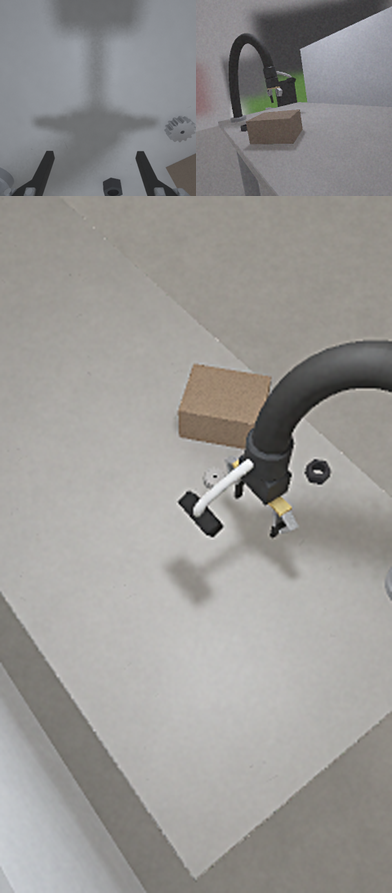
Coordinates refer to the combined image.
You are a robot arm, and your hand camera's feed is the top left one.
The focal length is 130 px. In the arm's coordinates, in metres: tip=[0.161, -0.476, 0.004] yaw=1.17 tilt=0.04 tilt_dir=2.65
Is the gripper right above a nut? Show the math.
Nut: pixel (112, 185)
Spot straight below the gripper: (95, 114)
Error right in the picture ≈ 0.035 m
Error up in the picture ≈ -0.156 m
Picture right, in the arm's axes = (cos(yaw), sin(yaw)) = (cos(1.17), sin(1.17)) = (0.390, 0.921)
Picture up, in the arm's axes = (-sin(yaw), cos(yaw)) = (-0.921, 0.390)
Move = error right × picture right + error up × picture up = 0.035 × (0.390, 0.921) + (-0.156) × (-0.921, 0.390) = (0.157, -0.029) m
New position = tip + move = (0.161, -0.476) + (0.157, -0.029) = (0.318, -0.505) m
Distance to move = √(0.157² + (-0.029)²) = 0.160 m
Lined up (within 0.02 m)? 0.160 ≥ 0.02, so no
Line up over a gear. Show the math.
Gear: pixel (180, 128)
Spot straight below the gripper: (95, 114)
Error right in the picture ≈ 0.128 m
Error up in the picture ≈ -0.016 m
Picture right, in the arm's axes = (cos(yaw), sin(yaw)) = (cos(1.17), sin(1.17)) = (0.390, 0.921)
Picture up, in the arm's axes = (-sin(yaw), cos(yaw)) = (-0.921, 0.390)
Move = error right × picture right + error up × picture up = 0.128 × (0.390, 0.921) + (-0.016) × (-0.921, 0.390) = (0.065, 0.112) m
New position = tip + move = (0.161, -0.476) + (0.065, 0.112) = (0.226, -0.364) m
Distance to move = √(0.065² + 0.112²) = 0.129 m
Lined up before the move (within 0.02 m)? 0.129 ≥ 0.02, so no
